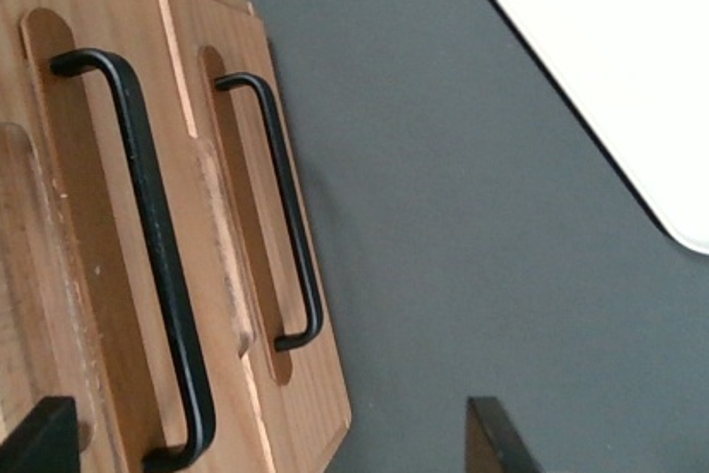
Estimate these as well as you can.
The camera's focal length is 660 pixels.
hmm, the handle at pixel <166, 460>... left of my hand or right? The handle at pixel <166, 460>? left.
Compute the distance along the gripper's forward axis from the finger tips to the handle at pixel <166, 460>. It's 0.091 metres.
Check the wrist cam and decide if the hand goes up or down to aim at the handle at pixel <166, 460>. In the picture, down.
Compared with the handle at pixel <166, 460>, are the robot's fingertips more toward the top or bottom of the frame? The robot's fingertips are nearer the top of the frame than the handle at pixel <166, 460>.
